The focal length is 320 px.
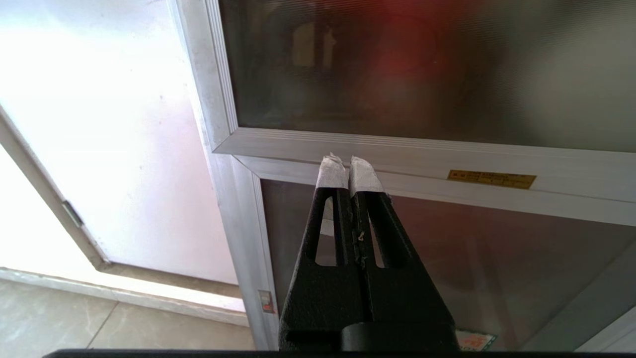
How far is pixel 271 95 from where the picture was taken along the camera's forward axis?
1.143 feet

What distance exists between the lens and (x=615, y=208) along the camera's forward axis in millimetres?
353

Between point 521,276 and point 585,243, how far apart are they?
3.63 inches

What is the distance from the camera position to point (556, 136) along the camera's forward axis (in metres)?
0.331

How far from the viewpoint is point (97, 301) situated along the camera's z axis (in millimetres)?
1200

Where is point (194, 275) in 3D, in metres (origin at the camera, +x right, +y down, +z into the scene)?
(-0.409, 0.310, 1.059)

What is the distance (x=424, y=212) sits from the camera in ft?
1.331

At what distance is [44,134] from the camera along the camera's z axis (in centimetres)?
75.7

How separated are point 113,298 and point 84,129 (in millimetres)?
758

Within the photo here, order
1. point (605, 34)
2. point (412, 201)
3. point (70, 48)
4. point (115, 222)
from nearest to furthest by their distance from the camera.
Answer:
point (605, 34), point (412, 201), point (70, 48), point (115, 222)

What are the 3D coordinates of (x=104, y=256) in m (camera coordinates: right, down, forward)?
(-0.729, 0.256, 1.091)

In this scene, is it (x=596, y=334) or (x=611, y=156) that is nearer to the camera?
(x=611, y=156)

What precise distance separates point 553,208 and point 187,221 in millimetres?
806

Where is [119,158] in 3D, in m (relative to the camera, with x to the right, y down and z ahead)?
(-0.474, -0.054, 0.761)

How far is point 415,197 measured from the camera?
39.2 cm

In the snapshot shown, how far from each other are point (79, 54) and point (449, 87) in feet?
2.164

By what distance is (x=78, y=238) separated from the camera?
1004 millimetres

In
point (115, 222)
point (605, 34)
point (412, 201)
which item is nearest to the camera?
point (605, 34)

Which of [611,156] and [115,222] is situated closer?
[611,156]

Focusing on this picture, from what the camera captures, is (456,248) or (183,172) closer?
(456,248)

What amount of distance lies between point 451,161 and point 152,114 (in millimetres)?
587

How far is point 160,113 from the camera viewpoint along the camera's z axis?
0.654 metres

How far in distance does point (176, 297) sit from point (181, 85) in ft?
2.671
